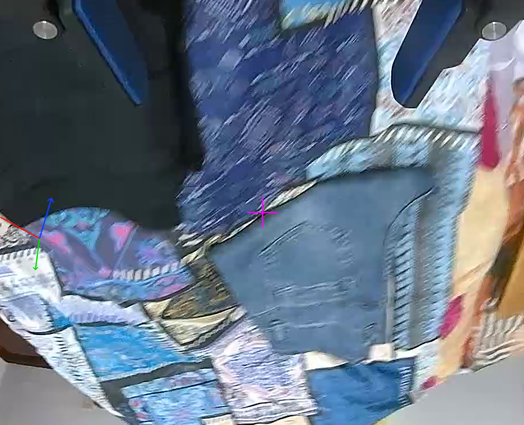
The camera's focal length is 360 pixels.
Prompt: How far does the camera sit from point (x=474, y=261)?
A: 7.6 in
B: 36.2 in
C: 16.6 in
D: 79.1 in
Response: C: 16.6 in

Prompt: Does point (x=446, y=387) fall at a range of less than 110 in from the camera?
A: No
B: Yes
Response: B: Yes

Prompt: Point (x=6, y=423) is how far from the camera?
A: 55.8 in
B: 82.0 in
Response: A: 55.8 in

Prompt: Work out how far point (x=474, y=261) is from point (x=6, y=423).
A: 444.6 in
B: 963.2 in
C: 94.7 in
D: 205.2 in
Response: C: 94.7 in

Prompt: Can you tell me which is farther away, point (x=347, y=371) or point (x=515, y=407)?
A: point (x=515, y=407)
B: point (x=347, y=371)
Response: A: point (x=515, y=407)

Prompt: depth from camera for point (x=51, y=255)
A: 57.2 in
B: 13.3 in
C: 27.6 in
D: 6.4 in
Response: B: 13.3 in

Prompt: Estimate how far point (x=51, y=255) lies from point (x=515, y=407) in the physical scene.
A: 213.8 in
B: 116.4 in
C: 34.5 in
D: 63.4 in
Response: D: 63.4 in

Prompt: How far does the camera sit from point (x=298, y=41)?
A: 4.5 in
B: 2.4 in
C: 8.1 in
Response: C: 8.1 in

